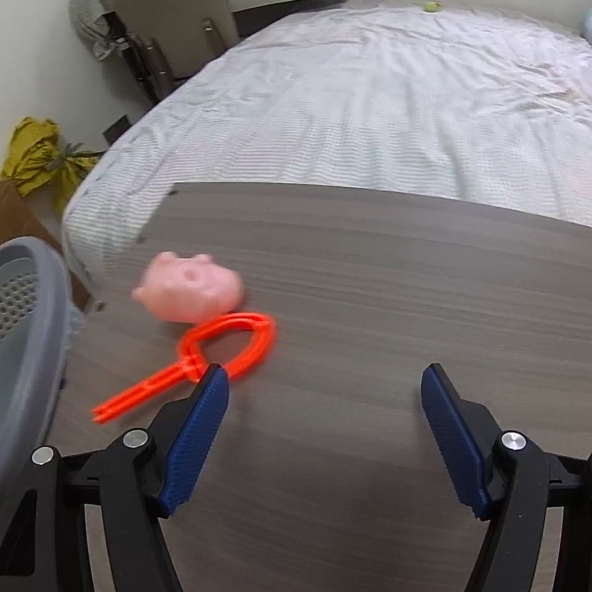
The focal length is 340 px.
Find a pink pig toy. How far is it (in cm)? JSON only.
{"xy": [194, 289], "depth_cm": 14.7}
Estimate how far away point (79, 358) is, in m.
0.173
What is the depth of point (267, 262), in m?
0.188
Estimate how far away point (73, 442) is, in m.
0.142
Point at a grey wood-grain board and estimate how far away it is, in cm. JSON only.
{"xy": [324, 518], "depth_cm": 11.3}
